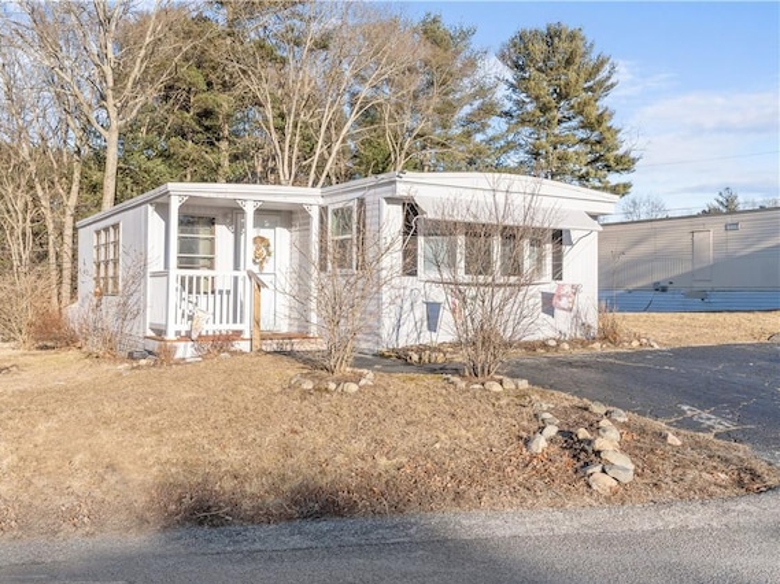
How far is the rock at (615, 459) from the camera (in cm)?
509.4
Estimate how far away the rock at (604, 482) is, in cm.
480.1
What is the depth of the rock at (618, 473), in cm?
489.5
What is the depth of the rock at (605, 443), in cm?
528.5
